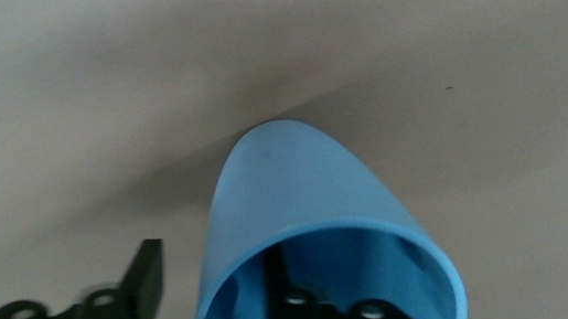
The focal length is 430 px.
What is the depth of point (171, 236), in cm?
24.0
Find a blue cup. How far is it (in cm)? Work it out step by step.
Position in the image: (293, 190)
Edges: (206, 244), (425, 232)
Span in pixels = sqrt((425 - 206)**2 + (244 - 232)**2) = 219 px
True span ~ 7.3 cm
Distance = focal length * true span / span in pixels = 430 * 7.3 / 219 = 14.3 cm
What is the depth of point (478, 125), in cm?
22.7
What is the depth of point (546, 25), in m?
0.211
